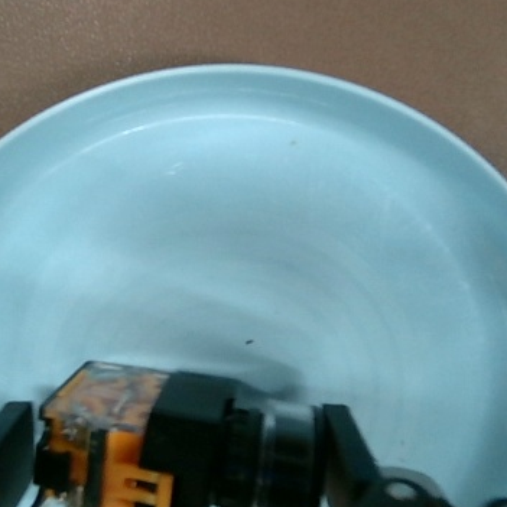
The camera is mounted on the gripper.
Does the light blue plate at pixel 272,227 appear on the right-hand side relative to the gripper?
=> Yes.
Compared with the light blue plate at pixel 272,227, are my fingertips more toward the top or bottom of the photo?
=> Bottom.
